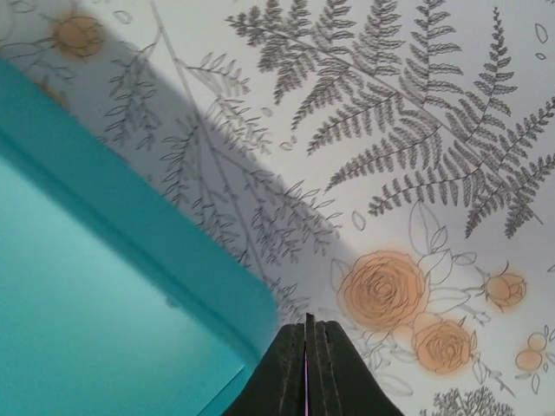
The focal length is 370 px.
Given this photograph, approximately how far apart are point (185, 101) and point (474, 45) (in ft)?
0.412

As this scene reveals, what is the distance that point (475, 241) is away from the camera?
0.535 feet

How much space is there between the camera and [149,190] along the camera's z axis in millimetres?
165

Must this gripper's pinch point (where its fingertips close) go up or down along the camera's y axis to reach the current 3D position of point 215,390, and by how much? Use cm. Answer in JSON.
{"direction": "down", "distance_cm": 5.3}

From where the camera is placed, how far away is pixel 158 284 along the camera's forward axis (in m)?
0.117

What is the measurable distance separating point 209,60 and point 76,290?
4.80 inches

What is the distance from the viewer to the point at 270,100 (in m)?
0.161

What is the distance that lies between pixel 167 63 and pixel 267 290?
108 millimetres

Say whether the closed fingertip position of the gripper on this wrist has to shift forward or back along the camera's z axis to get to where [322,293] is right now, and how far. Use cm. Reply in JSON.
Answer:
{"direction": "forward", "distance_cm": 7.8}

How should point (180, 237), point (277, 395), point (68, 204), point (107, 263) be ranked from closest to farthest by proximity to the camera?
point (277, 395), point (68, 204), point (180, 237), point (107, 263)

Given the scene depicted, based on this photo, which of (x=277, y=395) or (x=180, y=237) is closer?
(x=277, y=395)

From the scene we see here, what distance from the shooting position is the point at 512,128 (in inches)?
6.08

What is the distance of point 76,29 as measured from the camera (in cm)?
16.3

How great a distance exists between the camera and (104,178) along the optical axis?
5.67 inches

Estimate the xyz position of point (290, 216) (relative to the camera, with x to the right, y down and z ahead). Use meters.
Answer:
(0.006, 0.004, 0.168)

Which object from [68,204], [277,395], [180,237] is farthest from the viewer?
[180,237]

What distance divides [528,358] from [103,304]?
205 mm

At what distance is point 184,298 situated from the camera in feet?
0.396

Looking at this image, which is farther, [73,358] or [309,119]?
[73,358]

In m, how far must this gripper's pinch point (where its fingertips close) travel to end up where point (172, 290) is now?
0.049

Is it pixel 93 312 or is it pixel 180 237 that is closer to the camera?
pixel 180 237

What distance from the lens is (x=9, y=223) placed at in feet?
0.588

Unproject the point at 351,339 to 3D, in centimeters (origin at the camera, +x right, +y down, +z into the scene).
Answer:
(3.6, 6.3, 17.5)

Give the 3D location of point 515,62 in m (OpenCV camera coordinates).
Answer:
(0.101, -0.062, 0.150)

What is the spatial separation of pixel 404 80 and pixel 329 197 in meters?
0.060

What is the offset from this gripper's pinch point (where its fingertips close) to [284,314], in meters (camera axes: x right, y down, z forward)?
(-0.006, 0.015, 0.081)

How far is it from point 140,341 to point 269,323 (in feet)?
0.234
